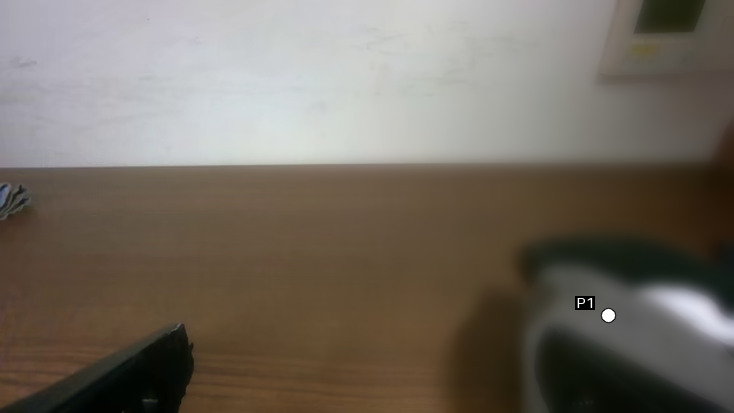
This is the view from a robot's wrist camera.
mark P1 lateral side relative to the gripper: right
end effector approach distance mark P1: 10.3 cm
